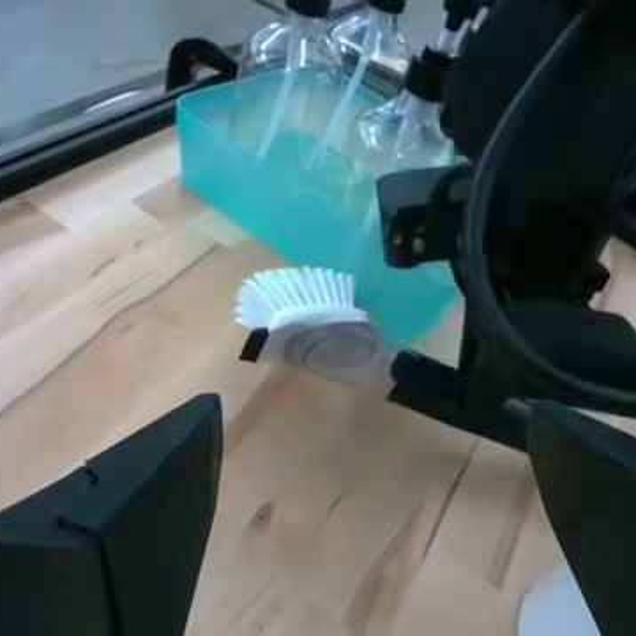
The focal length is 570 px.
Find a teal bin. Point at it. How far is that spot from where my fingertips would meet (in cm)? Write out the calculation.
Where the fingertips would meet: pixel (384, 423), depth ≈ 11.0 cm
Teal bin: pixel (297, 205), depth ≈ 42.6 cm
Ahead = object depth − fingertip depth = 42.6 − 11.0 = 31.6 cm
Right of the fingertips ≈ -3.5 cm
Down from the fingertips ≈ -10.6 cm
Straight-line distance = √(ahead² + right² + down²) = √(31.6² + (-3.5)² + (-10.6)²) = 33.5 cm
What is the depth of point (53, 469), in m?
0.31
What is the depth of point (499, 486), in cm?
39.1
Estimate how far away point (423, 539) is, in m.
0.35
